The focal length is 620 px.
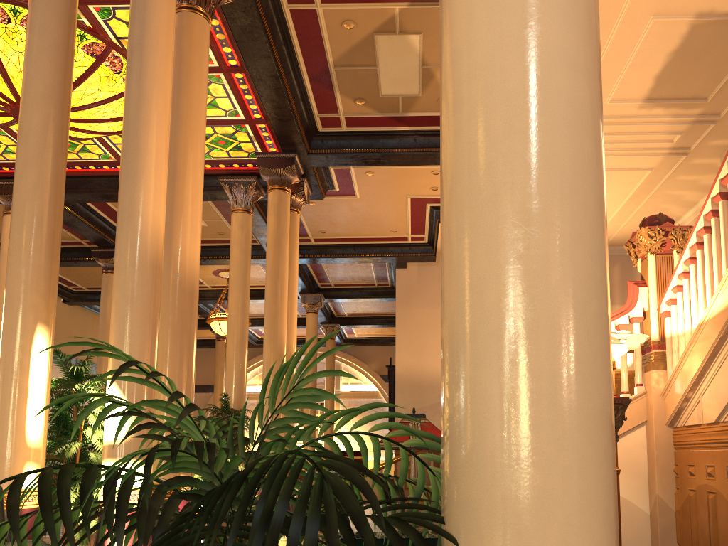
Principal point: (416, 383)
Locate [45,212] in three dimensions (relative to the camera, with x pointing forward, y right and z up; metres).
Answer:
(4.80, -2.87, 1.32)

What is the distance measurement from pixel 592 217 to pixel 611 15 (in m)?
7.63

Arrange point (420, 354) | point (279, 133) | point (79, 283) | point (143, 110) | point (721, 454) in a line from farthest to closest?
point (79, 283)
point (420, 354)
point (279, 133)
point (143, 110)
point (721, 454)

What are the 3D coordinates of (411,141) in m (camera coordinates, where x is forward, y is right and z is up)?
(9.77, -0.08, 3.81)

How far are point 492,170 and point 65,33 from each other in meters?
5.45

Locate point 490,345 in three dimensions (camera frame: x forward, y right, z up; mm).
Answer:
(1159, 146, 71)

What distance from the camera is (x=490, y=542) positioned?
112 centimetres

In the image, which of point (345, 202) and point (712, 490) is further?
point (345, 202)

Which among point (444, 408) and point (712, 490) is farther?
point (712, 490)

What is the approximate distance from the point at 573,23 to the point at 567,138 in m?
0.25

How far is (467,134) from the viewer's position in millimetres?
1242

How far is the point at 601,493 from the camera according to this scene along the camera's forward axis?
1141 mm

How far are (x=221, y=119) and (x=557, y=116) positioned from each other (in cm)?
933

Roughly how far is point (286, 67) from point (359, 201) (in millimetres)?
4496

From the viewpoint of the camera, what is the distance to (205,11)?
594 centimetres

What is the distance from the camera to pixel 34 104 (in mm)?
4847

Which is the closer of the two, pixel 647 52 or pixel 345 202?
pixel 647 52

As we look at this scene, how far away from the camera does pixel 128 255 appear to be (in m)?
4.70

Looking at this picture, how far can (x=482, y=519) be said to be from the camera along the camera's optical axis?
113 cm

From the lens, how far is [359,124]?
9.48 m

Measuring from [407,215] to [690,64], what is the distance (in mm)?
6160

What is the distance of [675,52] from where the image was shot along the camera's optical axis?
26.5ft

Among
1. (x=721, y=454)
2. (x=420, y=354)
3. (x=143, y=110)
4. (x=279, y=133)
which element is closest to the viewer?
(x=721, y=454)
